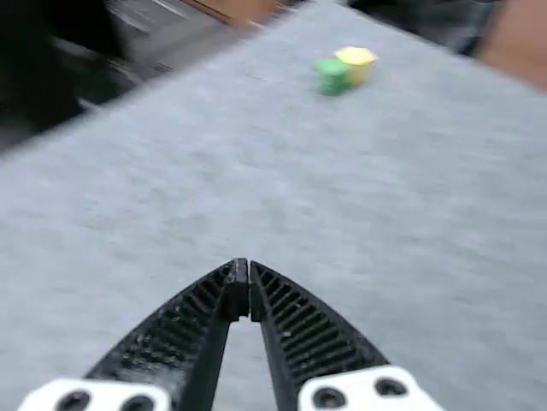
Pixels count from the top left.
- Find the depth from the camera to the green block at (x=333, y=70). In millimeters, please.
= 401
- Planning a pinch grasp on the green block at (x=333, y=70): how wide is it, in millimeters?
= 30
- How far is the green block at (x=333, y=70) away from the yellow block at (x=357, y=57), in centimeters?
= 3.1
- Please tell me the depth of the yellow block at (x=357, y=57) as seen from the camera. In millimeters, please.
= 408
